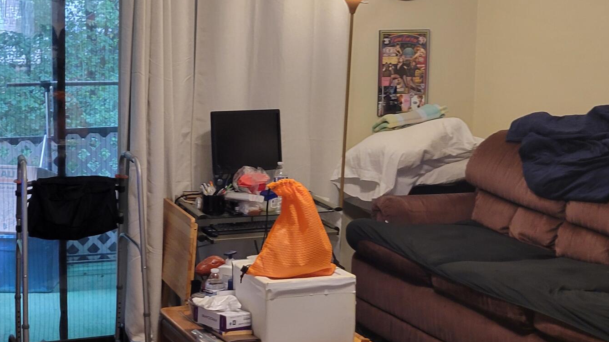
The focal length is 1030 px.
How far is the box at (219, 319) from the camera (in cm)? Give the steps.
Opposite edges: (195, 318), (251, 323)
True span ~ 18.3 cm
Span in pixels = sqrt((251 - 195)**2 + (323 - 318)**2) = 56 px
Depth = focal length * true span / span in pixels = 1030 * 18.3 / 56 = 336.6 cm
